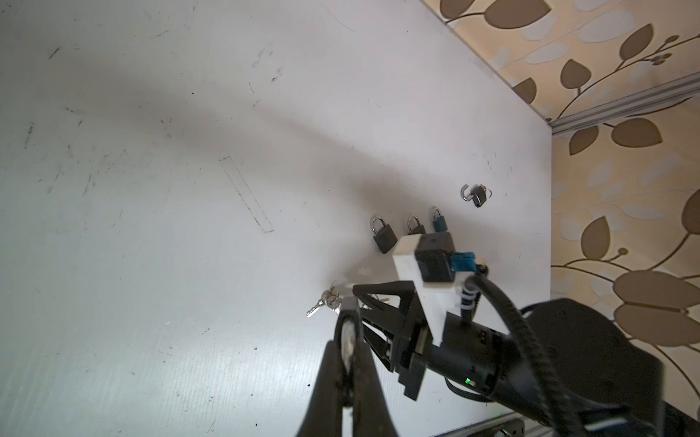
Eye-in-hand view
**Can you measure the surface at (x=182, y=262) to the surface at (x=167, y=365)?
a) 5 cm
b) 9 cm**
b

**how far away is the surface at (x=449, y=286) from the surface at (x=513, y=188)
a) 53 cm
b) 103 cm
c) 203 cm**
a

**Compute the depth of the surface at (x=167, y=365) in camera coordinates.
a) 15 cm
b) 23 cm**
b

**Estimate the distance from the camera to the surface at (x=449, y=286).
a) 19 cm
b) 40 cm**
a

